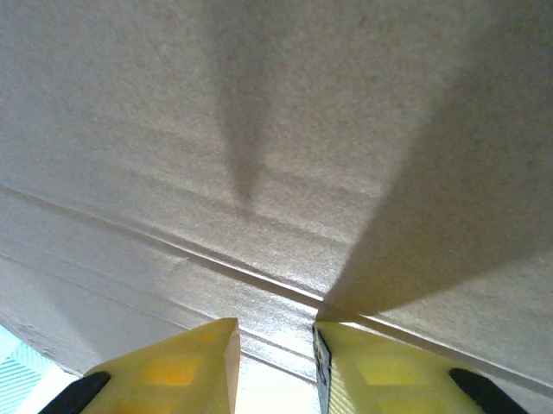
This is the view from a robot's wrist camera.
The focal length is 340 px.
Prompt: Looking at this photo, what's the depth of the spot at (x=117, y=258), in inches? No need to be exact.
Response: About 4 in

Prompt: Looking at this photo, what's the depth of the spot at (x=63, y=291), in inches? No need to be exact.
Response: About 6 in

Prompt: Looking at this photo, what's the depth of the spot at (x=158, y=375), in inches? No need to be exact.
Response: About 3 in

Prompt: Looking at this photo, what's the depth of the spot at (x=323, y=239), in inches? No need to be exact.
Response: About 3 in

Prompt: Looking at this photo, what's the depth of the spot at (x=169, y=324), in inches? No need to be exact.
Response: About 6 in

